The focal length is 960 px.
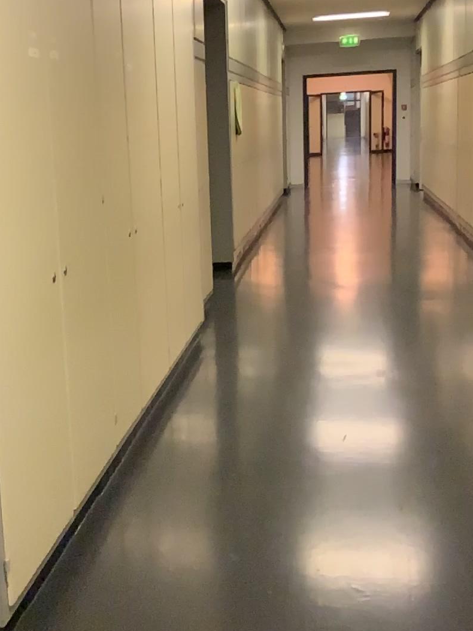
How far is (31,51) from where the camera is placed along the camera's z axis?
275 cm

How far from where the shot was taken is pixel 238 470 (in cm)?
390

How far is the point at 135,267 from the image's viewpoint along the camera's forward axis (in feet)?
13.9

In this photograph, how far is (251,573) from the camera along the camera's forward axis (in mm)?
3033

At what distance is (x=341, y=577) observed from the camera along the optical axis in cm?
299

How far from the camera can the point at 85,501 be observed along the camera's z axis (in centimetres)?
353

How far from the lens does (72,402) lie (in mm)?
3182

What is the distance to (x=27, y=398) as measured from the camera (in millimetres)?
2716

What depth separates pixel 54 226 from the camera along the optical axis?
2.98 metres
